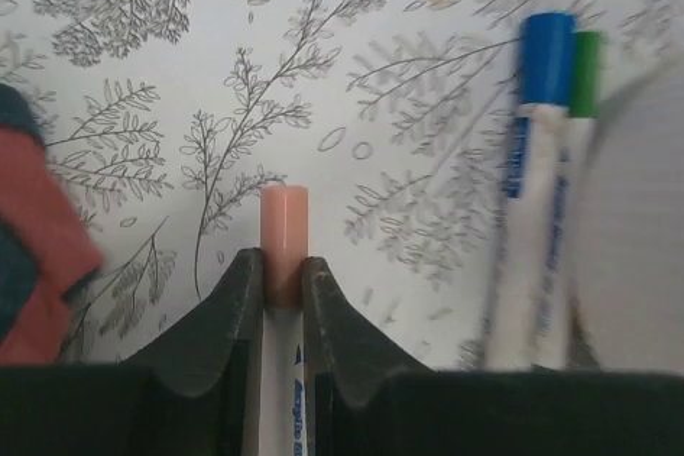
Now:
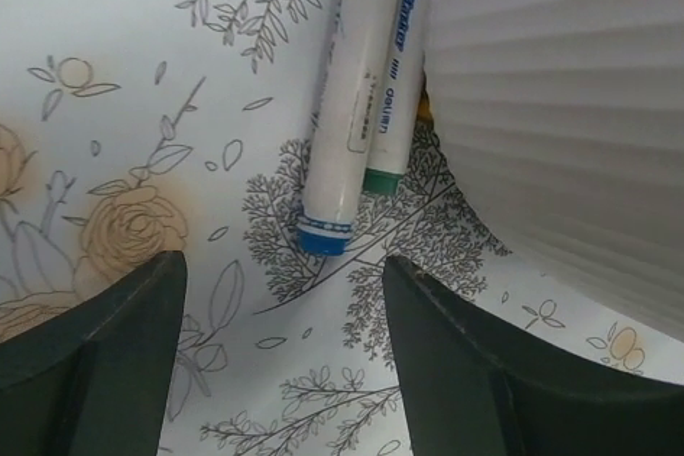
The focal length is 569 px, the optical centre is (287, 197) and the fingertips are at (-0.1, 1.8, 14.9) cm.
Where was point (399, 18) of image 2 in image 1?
[550, 248]
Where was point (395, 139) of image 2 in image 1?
[554, 341]
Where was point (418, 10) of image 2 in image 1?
[565, 244]
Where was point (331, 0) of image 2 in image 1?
[494, 233]
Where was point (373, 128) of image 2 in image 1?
[535, 331]
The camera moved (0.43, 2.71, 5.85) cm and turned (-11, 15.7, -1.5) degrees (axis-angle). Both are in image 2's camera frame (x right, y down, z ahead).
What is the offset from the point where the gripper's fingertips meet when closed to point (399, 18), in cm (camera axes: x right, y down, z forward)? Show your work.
In image 1: (550, 248)
Lens distortion: small
Corrected for the turn = (550, 248) rotated by (11, -15.7, 1.5) degrees = (378, 142)
Shift in y = 142 - 18 = 124 px
Pixels from centre = 142 - 197 = -55 px
Depth = (focal length · move down - pixels from centre · move ahead) / shift = (569 · 2.71 - (-55) · 5.85) / 124 = (1541.99 - (-321.75)) / 124 = 1863.74 / 124 = 15.0 cm
Right of the camera = (x - centre x) · depth / focal length = (399 - 287) · 15.0 / 569 = 3.0 cm
Down from the camera = (y - centre y) · depth / focal length = (18 - 197) · 15.0 / 569 = -4.7 cm
From the fingertips = (right, down, depth) - fingertips = (3.0, -4.7, 15.0) - (-0.1, 1.8, 14.9) = (3.1, -6.5, 0.1) cm
Is that point where the fingertips would close? no
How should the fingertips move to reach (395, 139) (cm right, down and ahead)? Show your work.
In image 1: (554, 341)
Lens distortion: small
Corrected for the turn = (554, 341) rotated by (11, -15.7, 1.5) degrees = (375, 226)
Shift in y = 226 - 139 = 87 px
Pixels from centre = 226 - 197 = 29 px
Depth = (focal length · move down - pixels from centre · move ahead) / shift = (569 · 2.71 - 29 · 5.85) / 87 = (1541.99 - 169.65) / 87 = 1372.34 / 87 = 15.8 cm
Right of the camera = (x - centre x) · depth / focal length = (395 - 287) · 15.8 / 569 = 3.0 cm
Down from the camera = (y - centre y) · depth / focal length = (139 - 197) · 15.8 / 569 = -1.6 cm
From the fingertips = (right, down, depth) - fingertips = (3.0, -1.6, 15.8) - (-0.1, 1.8, 14.9) = (3.1, -3.4, 0.9) cm
Is that point where the fingertips would close? no
